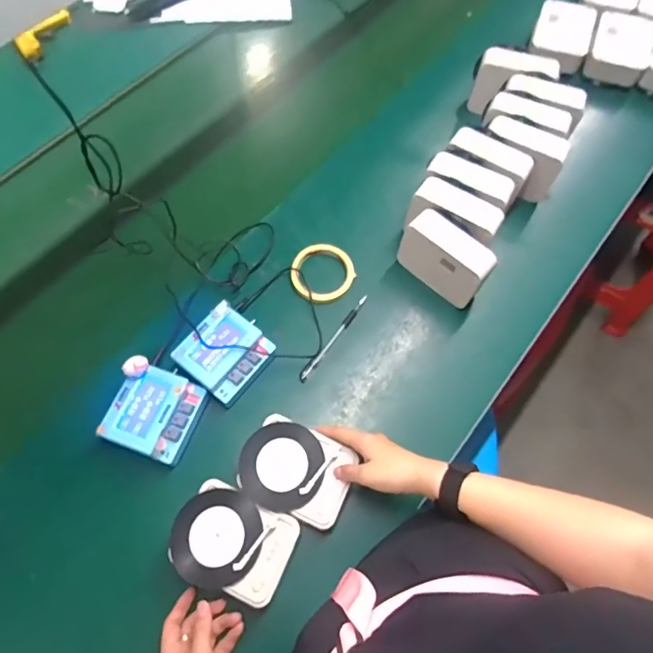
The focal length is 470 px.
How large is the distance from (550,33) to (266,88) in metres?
0.535

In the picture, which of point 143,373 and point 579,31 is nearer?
point 143,373

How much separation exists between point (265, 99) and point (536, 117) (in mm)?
471

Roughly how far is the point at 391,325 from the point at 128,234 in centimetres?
43.0

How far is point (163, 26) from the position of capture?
94.5cm

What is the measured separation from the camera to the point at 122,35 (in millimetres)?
936

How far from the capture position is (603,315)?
4.829 feet

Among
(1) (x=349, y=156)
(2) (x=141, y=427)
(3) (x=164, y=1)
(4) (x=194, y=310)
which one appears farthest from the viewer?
(3) (x=164, y=1)

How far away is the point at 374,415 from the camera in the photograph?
2.068ft

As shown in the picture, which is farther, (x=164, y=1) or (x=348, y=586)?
(x=164, y=1)

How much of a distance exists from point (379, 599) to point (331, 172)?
0.660 m

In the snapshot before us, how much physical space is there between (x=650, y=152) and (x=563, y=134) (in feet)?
0.904

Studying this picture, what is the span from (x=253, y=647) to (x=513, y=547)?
0.972 ft

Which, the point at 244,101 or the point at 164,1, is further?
the point at 164,1

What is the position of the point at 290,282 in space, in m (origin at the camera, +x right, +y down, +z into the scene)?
(-0.053, -0.065, 0.696)

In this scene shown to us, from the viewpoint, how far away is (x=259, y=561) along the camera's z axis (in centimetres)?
52.1

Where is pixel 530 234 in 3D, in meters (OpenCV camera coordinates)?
(0.346, -0.157, 0.788)

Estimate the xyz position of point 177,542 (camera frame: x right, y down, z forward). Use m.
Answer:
(-0.165, 0.240, 0.515)

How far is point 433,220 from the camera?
636 millimetres

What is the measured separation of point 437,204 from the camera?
0.653 m

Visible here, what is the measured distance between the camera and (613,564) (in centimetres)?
34.9

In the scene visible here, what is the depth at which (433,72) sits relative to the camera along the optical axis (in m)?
0.899

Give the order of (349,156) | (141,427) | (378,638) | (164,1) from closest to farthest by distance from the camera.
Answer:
1. (378,638)
2. (141,427)
3. (349,156)
4. (164,1)
